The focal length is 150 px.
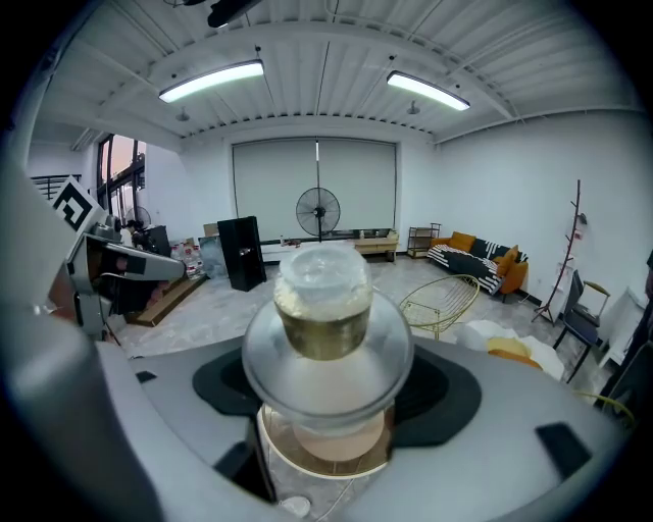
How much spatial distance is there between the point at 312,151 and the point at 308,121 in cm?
58.3

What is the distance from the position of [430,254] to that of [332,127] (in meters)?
3.178

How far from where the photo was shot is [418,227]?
331.7 cm

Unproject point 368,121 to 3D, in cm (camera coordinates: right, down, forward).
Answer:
(77.0, -277.4, 247.4)

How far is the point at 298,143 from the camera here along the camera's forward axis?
264.4cm

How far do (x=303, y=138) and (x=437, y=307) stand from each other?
3.667 meters

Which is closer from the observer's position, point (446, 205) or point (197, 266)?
point (197, 266)

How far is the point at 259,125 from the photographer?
2206 millimetres

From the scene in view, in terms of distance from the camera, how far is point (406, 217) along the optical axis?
10.628ft

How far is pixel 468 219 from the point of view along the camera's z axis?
2.408m

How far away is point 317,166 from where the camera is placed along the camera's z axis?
284.9 centimetres

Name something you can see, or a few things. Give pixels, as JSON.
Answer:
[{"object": "small container", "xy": [323, 306]}]

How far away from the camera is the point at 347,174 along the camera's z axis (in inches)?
117.46

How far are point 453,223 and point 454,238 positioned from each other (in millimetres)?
373

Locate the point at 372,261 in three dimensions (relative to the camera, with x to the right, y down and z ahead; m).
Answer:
(0.887, 0.061, 3.180)

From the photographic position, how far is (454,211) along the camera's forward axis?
2.722 metres

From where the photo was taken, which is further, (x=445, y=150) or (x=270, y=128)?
(x=445, y=150)

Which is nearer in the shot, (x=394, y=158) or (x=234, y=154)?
(x=234, y=154)
